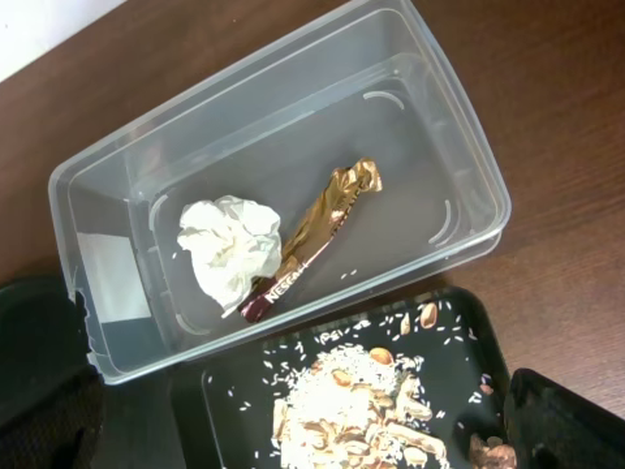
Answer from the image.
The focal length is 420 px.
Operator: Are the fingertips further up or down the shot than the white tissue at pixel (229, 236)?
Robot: down
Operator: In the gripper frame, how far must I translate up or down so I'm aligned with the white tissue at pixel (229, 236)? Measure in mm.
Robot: down 78 mm
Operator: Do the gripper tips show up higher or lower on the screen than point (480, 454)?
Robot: higher
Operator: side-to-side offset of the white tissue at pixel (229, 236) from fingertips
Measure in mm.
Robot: left 62 mm
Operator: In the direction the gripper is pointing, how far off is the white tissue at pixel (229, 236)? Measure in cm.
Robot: approx. 24.9 cm
